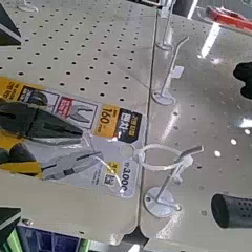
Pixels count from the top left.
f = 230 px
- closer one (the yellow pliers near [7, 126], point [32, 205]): the yellow pliers near [7, 126]
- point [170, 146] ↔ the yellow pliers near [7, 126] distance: 19 cm
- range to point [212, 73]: 44 cm
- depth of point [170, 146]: 29 cm
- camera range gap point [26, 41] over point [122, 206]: 16 cm
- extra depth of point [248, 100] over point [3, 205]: 20 cm
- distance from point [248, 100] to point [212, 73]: 8 cm
